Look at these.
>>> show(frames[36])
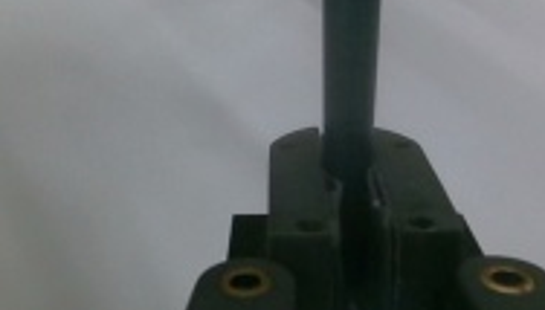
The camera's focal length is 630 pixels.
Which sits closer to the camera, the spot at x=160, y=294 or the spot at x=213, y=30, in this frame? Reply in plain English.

Comparing how far the spot at x=160, y=294 and the spot at x=213, y=30 are from the camera, the nearer is the spot at x=160, y=294.

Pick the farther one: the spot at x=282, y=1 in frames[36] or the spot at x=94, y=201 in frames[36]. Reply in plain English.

Between the spot at x=282, y=1 in frames[36] and the spot at x=94, y=201 in frames[36], the more distant from the lens is the spot at x=282, y=1 in frames[36].

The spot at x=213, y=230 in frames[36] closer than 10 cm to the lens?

no

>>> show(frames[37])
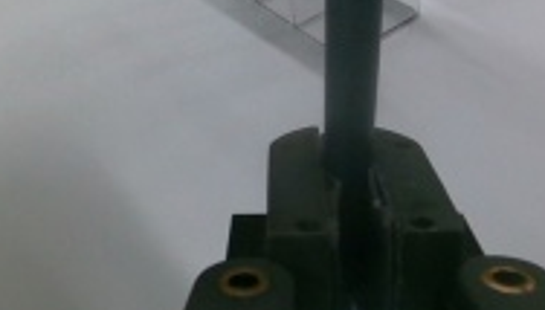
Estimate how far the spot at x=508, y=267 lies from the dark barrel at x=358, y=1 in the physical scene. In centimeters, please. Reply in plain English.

Straight-line distance, the dark barrel at x=358, y=1 to the spot at x=508, y=267: 3.7 cm.

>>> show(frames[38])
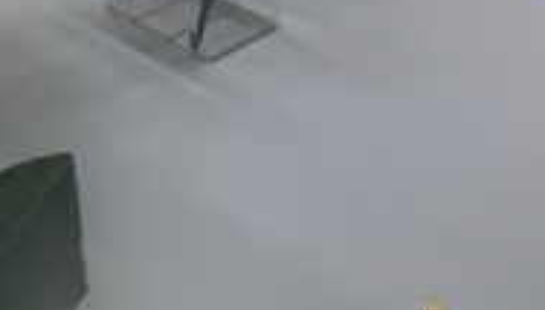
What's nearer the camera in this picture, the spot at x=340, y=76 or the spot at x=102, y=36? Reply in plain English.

In this photo, of the spot at x=340, y=76 and the spot at x=102, y=36, the one closer to the camera is the spot at x=340, y=76.

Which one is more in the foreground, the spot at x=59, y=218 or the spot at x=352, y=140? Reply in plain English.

When the spot at x=59, y=218 and the spot at x=352, y=140 are compared by distance to the camera, the closer is the spot at x=59, y=218.

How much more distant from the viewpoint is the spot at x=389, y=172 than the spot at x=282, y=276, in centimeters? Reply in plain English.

The spot at x=389, y=172 is farther from the camera than the spot at x=282, y=276 by 3.9 cm.

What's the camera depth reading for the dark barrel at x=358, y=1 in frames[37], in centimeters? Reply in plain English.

From where the picture was taken, the dark barrel at x=358, y=1 in frames[37] is about 8.0 cm away.

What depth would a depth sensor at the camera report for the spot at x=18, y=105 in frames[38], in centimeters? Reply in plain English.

From the look of it, the spot at x=18, y=105 in frames[38] is 35.3 cm from the camera.

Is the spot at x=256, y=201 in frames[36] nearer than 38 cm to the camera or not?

yes

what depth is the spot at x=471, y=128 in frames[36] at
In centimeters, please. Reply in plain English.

The camera sees the spot at x=471, y=128 in frames[36] at a depth of 25.4 cm.

